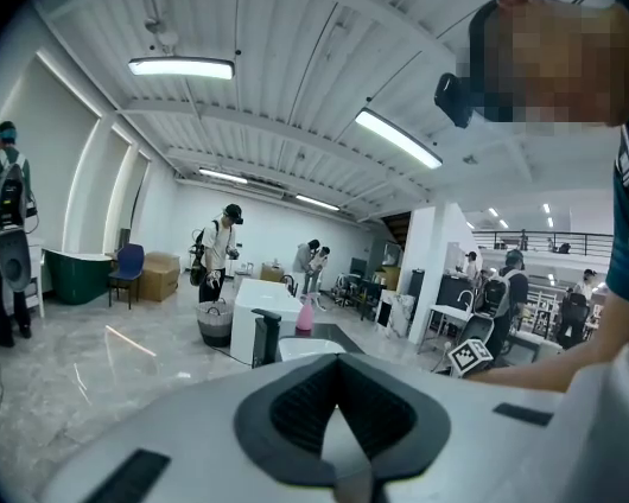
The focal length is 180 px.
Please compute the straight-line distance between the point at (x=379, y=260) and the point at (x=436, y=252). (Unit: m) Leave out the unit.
1.921
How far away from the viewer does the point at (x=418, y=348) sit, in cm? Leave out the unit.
238.4
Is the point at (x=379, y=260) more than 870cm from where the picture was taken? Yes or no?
No.
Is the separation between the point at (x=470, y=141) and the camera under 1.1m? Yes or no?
No.
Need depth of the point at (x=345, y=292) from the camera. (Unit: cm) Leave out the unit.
453.5
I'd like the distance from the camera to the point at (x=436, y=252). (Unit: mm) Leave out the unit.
2652
